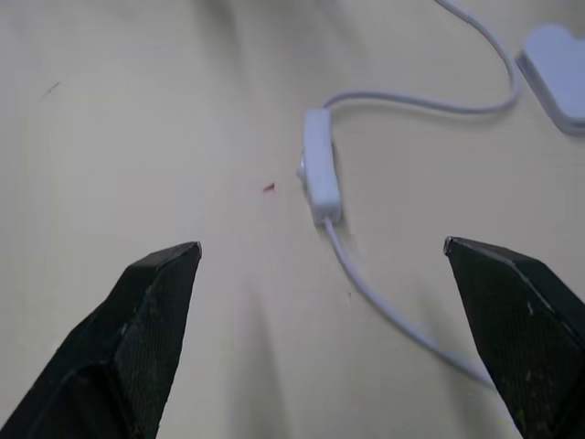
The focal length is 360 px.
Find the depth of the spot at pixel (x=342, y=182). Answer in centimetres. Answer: It's 19.6cm away.
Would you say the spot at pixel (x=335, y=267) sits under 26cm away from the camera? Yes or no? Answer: Yes
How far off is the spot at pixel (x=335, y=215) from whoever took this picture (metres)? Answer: I'd estimate 0.181m.
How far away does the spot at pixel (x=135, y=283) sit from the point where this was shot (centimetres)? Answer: Around 7.0cm.
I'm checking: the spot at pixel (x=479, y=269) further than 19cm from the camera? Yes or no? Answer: No
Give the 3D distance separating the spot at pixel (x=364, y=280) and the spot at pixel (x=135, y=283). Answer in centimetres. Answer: Approximately 12.4cm.
